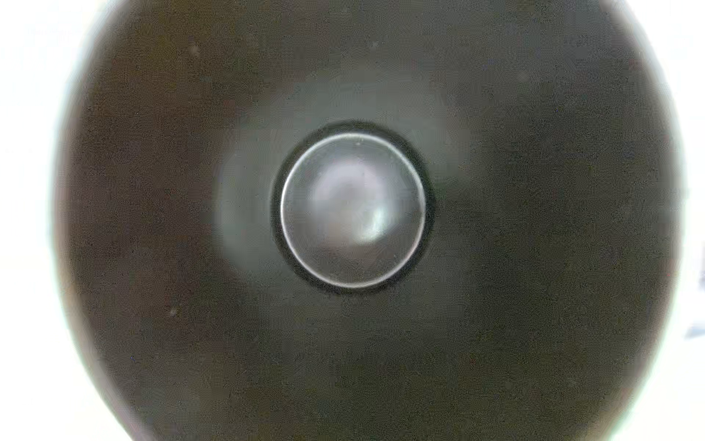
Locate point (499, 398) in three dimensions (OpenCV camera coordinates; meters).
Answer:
(0.055, 0.055, 0.089)

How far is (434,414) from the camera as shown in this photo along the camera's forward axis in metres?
0.092

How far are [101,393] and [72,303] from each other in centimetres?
2.5

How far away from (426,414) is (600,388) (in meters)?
0.054

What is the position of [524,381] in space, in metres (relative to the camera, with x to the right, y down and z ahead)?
(0.064, 0.049, 0.088)

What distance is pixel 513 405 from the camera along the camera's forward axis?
0.280 feet

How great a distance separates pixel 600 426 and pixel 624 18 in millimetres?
108

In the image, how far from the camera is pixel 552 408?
7.9 cm

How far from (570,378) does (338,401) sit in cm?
7.5

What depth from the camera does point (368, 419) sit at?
2.58 inches

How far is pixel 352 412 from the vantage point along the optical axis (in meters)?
0.068

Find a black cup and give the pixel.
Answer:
(353, 210)

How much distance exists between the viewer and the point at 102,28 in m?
0.073

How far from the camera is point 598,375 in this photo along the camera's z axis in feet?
0.243

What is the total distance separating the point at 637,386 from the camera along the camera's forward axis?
0.067 m
